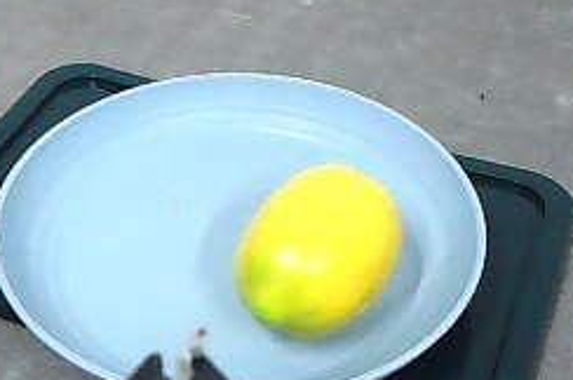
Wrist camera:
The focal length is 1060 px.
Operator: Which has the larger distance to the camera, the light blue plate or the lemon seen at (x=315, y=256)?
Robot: light blue plate
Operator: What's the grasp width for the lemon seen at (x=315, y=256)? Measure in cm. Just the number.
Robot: 7.1
